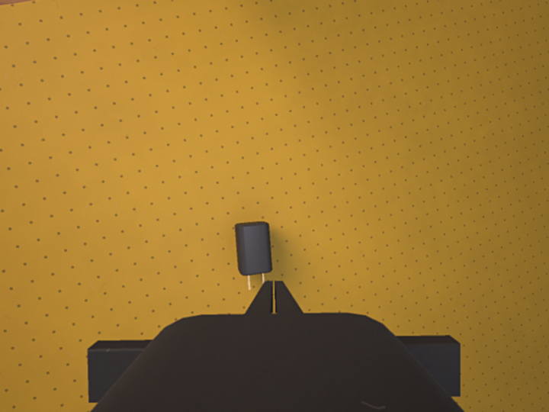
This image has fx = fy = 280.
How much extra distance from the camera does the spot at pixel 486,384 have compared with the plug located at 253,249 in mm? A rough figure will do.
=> 99 mm.
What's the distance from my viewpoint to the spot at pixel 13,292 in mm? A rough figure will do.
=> 218 mm.
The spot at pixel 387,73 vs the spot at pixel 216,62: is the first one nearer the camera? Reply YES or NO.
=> NO.
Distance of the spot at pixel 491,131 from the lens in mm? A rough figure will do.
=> 330 mm.
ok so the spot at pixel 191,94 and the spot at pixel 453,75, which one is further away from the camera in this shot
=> The spot at pixel 453,75.
